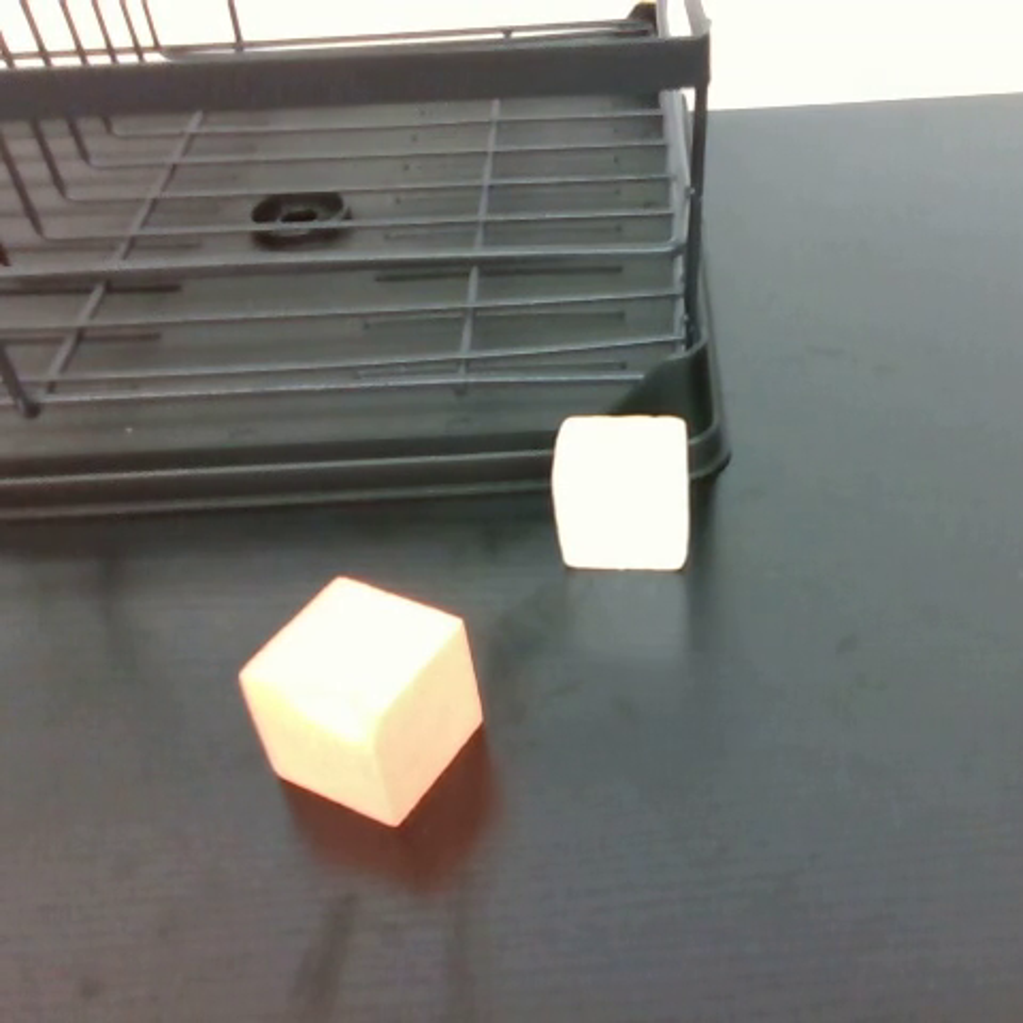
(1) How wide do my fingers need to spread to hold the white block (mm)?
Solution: 39 millimeters.
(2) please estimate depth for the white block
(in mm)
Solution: 373 millimeters.
